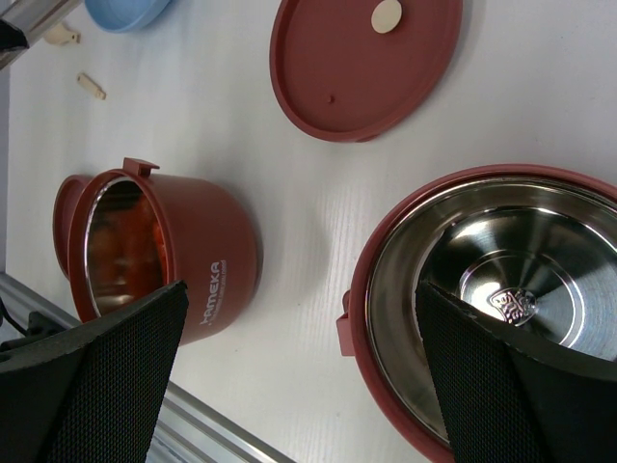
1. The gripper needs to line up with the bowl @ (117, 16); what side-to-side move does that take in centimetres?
left by 21.2
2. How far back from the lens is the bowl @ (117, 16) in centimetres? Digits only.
42.2
